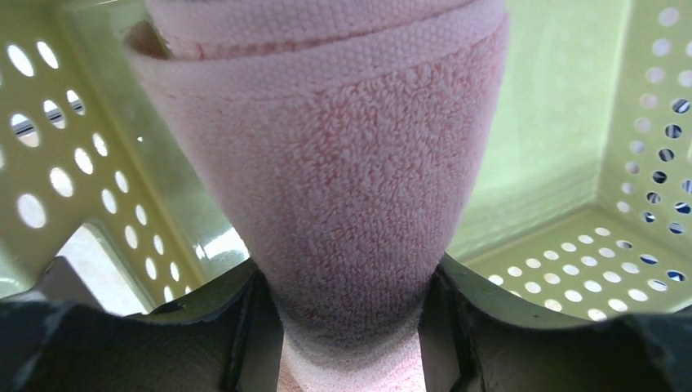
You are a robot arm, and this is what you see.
Operator: camera to the surface at column 354, row 359 distance pls
Robot: 11.3 centimetres
Operator: Please compute the straight-line distance between the surface at column 354, row 359 and the surface at column 380, row 226.
Robot: 6.0 centimetres
Operator: In three-dimensional space, how far apart are the surface at column 571, row 162 and the surface at column 400, row 324?
Robot: 19.1 centimetres
Operator: Which object, the surface at column 538, row 278 or the surface at column 400, row 324, has more distance to the camera?
Robot: the surface at column 538, row 278
